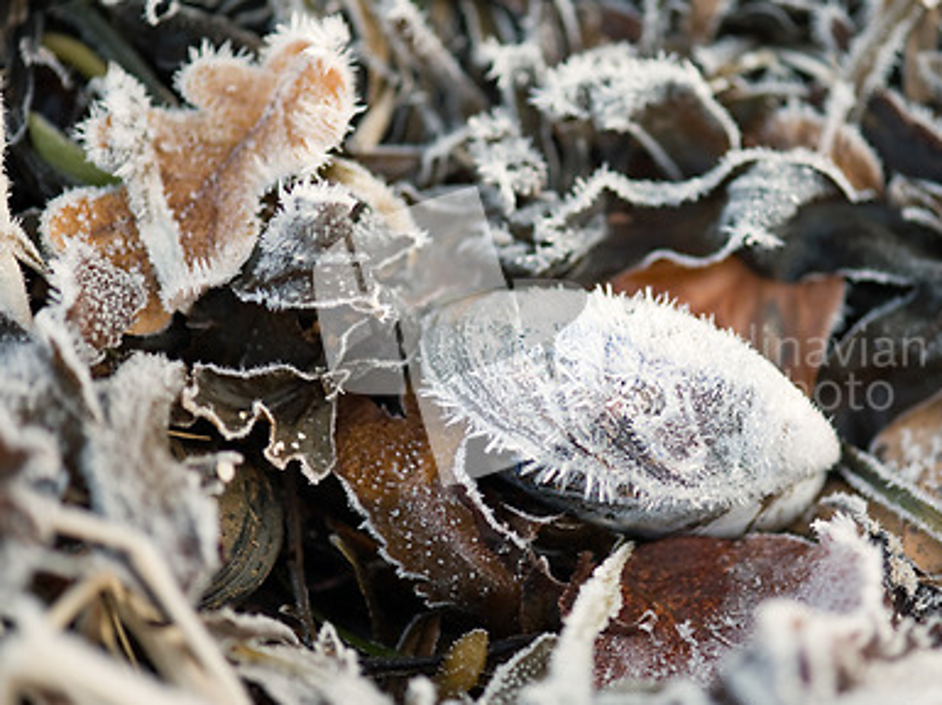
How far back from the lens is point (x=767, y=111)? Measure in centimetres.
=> 30 cm
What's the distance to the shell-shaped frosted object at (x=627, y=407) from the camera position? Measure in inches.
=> 9 in
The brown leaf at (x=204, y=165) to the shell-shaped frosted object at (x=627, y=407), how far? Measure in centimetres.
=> 9 cm
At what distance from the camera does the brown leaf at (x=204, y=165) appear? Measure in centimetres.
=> 25 cm
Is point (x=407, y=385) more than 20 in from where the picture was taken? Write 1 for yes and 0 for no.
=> 0
